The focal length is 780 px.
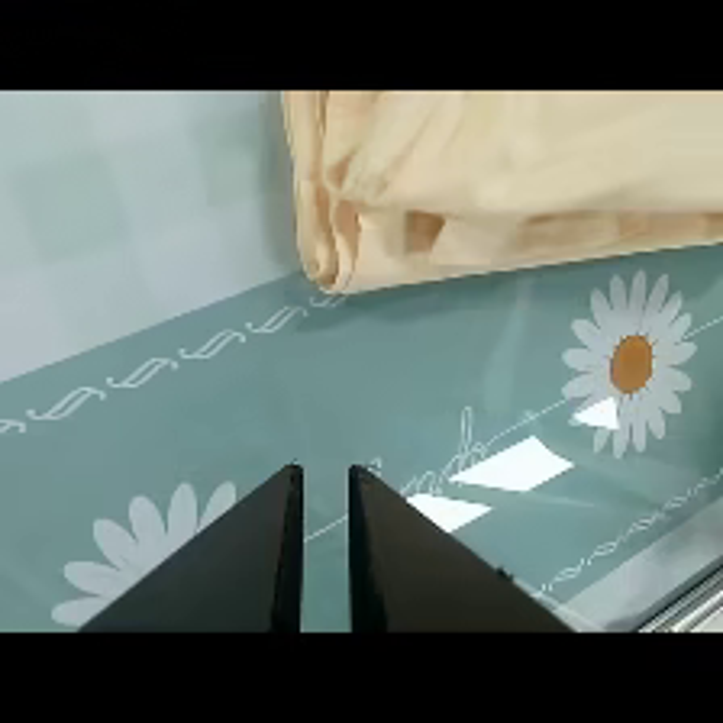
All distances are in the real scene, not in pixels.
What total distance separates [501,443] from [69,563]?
242 millimetres

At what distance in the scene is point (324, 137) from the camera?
0.351m

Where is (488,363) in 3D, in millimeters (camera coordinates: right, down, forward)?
(85, -6, 432)

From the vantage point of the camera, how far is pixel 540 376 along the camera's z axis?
1.485 feet

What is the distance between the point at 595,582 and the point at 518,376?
0.161 meters

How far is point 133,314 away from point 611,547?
0.347 m

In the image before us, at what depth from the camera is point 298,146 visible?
357mm

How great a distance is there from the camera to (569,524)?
0.484 meters

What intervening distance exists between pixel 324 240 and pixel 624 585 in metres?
0.324

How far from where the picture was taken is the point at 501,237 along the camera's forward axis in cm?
40.1

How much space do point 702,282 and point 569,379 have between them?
0.127 meters

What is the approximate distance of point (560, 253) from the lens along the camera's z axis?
0.423 meters

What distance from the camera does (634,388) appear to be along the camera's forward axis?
49.2 cm

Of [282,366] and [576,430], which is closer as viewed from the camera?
[282,366]

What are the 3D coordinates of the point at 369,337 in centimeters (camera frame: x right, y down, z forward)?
(1.7, -1.9, 39.2)

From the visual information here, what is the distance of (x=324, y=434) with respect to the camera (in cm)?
38.9

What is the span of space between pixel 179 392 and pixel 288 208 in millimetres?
99

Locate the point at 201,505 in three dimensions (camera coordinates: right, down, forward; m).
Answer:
(-0.063, 0.061, 0.362)

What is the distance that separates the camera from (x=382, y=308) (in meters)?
0.393

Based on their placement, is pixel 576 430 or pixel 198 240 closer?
pixel 198 240

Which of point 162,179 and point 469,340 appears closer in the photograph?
point 162,179
